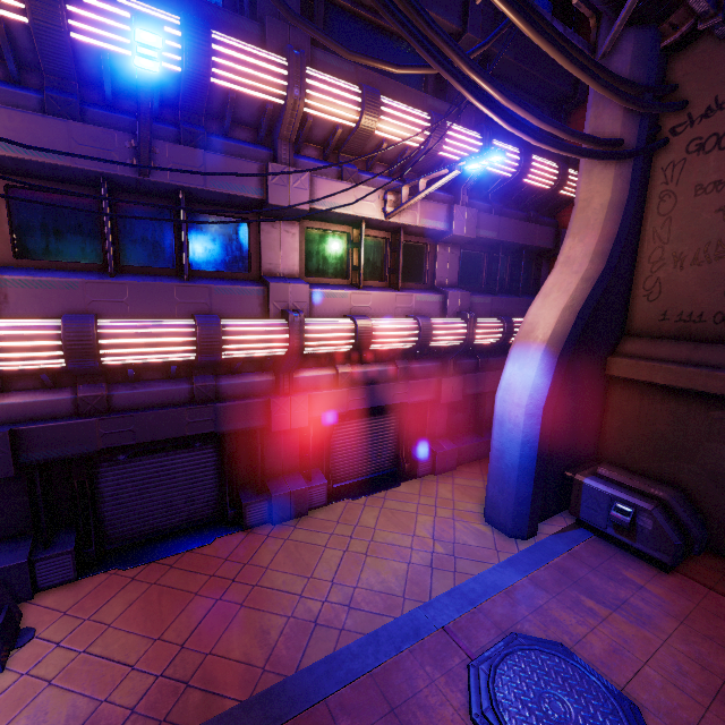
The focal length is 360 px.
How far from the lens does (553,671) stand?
5.11 meters

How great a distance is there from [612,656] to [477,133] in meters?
10.9

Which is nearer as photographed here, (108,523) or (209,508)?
(108,523)

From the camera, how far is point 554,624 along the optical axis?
598 cm

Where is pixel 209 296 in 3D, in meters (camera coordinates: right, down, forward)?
(-2.93, -1.26, 6.91)

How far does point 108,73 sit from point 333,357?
19.9 ft

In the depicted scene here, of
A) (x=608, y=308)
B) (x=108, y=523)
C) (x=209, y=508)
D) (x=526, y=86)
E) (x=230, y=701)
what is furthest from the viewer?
(x=526, y=86)

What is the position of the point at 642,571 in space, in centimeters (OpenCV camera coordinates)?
(561, 418, 725)

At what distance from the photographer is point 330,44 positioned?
5.02 meters

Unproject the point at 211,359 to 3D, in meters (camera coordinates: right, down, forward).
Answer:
(-2.79, -0.05, 6.68)

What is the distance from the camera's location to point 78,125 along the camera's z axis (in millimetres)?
5551

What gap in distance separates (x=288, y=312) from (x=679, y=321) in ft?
29.4

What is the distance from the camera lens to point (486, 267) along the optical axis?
11.6 m

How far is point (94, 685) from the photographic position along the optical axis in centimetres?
483

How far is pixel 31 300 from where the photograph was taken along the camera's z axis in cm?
560

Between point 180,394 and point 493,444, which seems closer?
point 180,394

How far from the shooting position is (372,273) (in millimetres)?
9555

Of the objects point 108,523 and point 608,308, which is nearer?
point 108,523

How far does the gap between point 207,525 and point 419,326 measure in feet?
22.2

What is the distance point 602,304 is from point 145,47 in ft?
30.9

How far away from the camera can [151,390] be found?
692 cm

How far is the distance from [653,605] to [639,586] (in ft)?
1.47

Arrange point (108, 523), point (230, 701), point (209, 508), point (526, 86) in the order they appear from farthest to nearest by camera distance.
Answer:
1. point (526, 86)
2. point (209, 508)
3. point (108, 523)
4. point (230, 701)
